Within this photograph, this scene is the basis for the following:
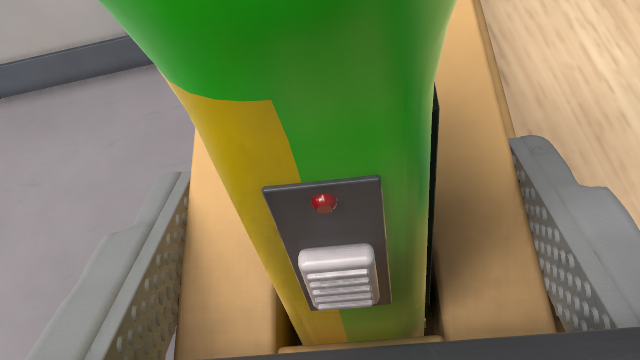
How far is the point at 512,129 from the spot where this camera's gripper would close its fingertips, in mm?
56

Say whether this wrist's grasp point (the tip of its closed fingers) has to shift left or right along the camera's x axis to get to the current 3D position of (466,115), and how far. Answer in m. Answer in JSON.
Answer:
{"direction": "right", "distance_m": 0.029}

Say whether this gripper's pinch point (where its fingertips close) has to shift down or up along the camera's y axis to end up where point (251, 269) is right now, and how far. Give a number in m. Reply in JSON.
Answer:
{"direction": "down", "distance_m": 0.018}

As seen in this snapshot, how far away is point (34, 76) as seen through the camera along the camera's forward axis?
1506 mm

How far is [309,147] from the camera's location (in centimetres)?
7.0

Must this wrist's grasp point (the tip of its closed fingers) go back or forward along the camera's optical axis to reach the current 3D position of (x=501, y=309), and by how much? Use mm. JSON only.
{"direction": "back", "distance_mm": 37}

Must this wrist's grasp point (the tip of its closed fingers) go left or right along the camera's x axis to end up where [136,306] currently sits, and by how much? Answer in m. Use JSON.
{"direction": "left", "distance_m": 0.043}

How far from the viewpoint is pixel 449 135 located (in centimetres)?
15.1

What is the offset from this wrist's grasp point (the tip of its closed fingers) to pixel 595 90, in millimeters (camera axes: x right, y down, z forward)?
(93, -35, 61)

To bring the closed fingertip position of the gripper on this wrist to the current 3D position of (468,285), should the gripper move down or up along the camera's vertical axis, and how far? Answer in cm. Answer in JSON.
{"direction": "down", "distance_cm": 2.0}

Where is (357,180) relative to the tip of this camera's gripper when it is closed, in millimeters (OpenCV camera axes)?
(-4, -2, -88)

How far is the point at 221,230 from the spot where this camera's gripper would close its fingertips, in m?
0.038

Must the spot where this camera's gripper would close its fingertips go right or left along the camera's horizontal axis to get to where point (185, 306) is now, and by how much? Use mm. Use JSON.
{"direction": "left", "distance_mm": 38}

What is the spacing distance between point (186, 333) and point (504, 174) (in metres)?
0.081

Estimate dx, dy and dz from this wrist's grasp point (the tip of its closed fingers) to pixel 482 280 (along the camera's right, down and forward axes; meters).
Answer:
(0.026, 0.019, -0.034)

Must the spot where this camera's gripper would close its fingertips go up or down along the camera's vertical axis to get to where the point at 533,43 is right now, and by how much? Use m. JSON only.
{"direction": "up", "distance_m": 0.056}

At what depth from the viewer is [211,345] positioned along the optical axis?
130 mm

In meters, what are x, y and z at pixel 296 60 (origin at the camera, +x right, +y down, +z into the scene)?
(-0.002, -0.011, 0.055)
